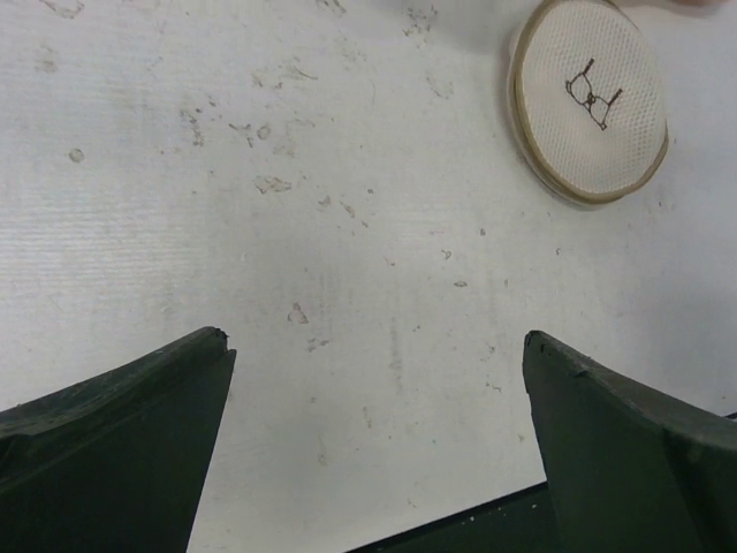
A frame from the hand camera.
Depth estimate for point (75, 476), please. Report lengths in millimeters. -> Looks like 80 mm.
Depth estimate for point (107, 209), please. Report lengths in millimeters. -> Looks like 264 mm.
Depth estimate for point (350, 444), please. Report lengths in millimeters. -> Looks like 309 mm.
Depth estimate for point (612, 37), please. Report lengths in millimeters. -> Looks like 403 mm.
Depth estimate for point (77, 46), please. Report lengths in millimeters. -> Looks like 266 mm.
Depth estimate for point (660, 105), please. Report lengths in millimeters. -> Looks like 432 mm.
